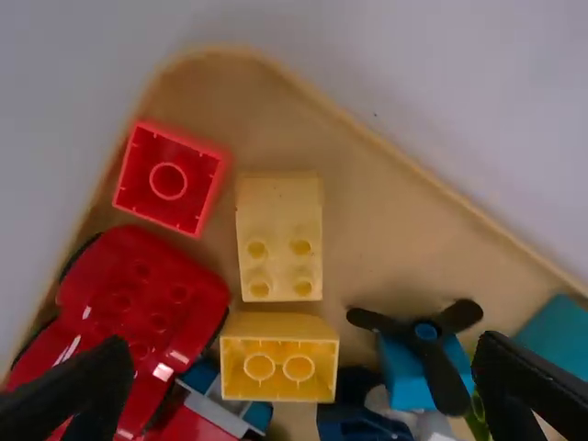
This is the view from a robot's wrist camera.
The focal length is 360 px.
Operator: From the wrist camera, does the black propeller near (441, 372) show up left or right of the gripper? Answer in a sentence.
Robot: Pretty sure it's right.
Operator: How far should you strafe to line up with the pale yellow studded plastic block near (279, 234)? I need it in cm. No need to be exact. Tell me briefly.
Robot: About 1cm left, I think.
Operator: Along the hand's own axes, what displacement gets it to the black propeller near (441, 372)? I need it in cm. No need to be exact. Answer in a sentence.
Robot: Shift 5cm right, 4cm down and 3cm forward.
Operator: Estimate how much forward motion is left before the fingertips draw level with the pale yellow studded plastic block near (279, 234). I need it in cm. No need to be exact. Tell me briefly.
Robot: Approx. 5cm.
